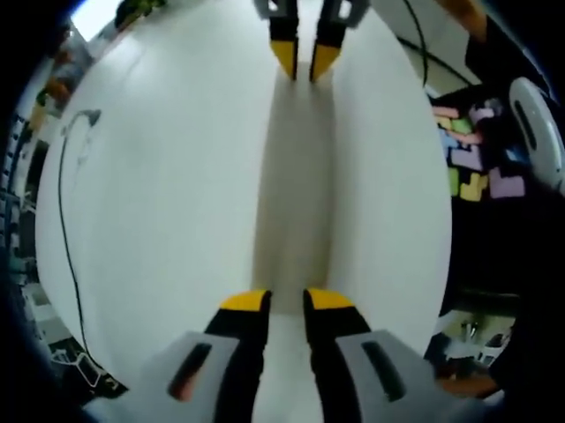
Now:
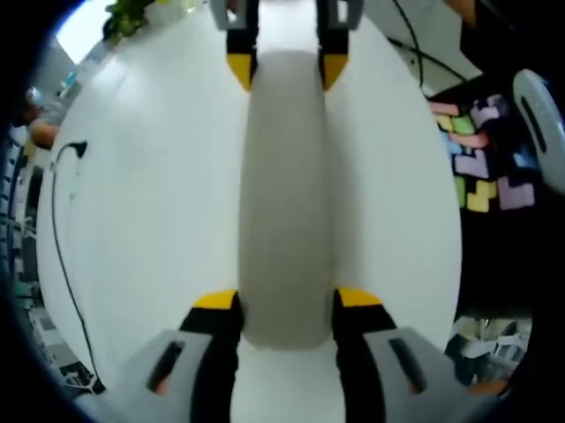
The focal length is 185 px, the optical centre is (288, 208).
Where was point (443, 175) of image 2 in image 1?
[437, 167]
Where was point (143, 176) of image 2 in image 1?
[160, 144]
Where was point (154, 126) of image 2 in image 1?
[174, 101]
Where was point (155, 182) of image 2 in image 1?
[173, 150]
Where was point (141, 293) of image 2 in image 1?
[147, 255]
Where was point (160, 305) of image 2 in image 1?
[164, 265]
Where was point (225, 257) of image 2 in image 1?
[235, 218]
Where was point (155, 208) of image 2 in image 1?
[171, 173]
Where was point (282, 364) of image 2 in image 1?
[278, 329]
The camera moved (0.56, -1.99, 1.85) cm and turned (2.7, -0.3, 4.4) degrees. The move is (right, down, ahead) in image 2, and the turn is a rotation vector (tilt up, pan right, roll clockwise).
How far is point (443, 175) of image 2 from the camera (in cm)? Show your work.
In image 1: (437, 167)
Lens distortion: too large to triangulate
Estimated depth ≈ 14.9 cm
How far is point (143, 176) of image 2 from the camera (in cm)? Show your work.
In image 1: (160, 144)
Lens distortion: too large to triangulate
Estimated depth ≈ 15.3 cm
